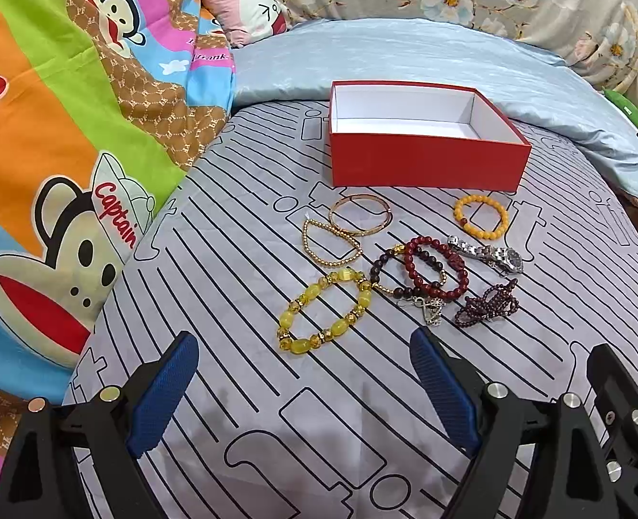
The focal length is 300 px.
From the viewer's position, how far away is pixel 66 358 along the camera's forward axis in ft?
0.64

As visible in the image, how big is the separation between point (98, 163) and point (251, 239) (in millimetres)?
188

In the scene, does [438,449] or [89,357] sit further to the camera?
[89,357]

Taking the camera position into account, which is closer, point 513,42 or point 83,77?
point 83,77

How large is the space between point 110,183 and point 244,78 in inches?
15.25

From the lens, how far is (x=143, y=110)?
1.156 ft

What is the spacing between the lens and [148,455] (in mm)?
153

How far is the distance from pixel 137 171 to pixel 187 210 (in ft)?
0.27

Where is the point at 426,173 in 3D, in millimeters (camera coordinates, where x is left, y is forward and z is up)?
(-115, 289, 90)

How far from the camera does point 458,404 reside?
0.239 feet

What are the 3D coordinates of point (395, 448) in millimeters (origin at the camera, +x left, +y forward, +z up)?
(-51, 157, -121)

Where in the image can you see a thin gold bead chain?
(331,244)

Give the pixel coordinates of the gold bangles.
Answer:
[362, 215]

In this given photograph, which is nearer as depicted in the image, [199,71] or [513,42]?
[199,71]

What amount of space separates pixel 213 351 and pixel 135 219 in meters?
0.20

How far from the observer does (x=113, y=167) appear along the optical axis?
0.25 metres

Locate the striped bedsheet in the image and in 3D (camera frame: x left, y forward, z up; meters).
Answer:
[230, 273], at (0.078, 0.253, -0.013)

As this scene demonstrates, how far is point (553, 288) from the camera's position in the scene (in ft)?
0.70

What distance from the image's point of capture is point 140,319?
0.741 ft

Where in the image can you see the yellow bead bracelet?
[324, 311]

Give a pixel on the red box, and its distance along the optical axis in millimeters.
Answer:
[426, 148], 265 millimeters

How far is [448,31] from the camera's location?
0.79 meters
